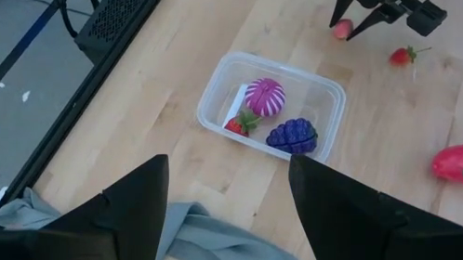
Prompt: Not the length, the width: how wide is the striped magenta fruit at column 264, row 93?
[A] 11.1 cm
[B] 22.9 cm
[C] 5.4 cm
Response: [C]

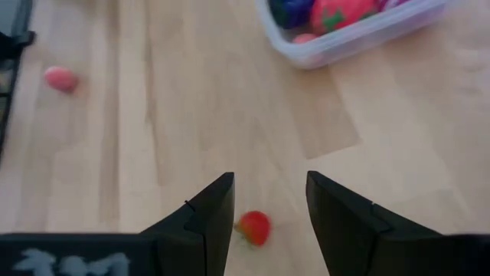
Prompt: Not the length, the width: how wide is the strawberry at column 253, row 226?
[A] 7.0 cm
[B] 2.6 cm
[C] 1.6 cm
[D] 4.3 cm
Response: [B]

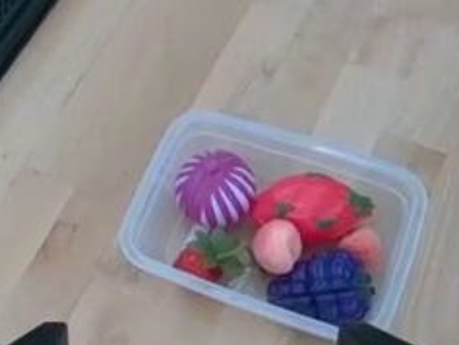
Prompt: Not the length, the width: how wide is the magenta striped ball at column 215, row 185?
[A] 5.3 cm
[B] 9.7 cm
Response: [A]

